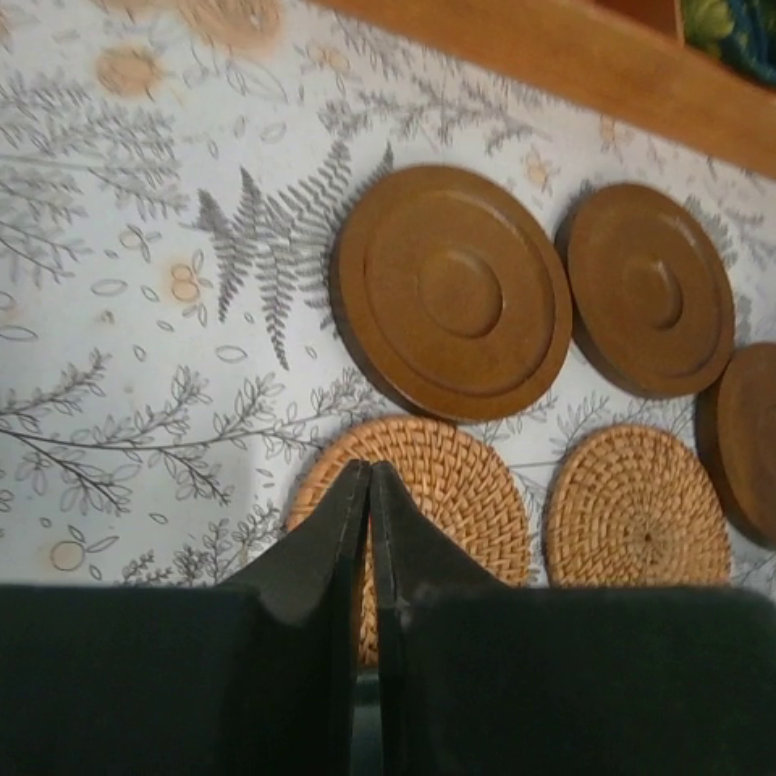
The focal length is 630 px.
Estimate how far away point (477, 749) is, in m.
0.03
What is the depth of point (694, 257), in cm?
31.8
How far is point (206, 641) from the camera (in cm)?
3.2
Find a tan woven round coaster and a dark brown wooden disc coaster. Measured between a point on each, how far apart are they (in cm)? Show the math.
Tan woven round coaster: at (459, 480), depth ≈ 24.0 cm
Dark brown wooden disc coaster: at (653, 299), depth ≈ 30.3 cm
Gap in the image plane ≈ 12.9 cm
Depth gap = 30.3 - 24.0 = 6.3 cm
Total distance = √(gap in the image plane² + depth gap²) = √(12.9² + 6.3²) = 14.4 cm
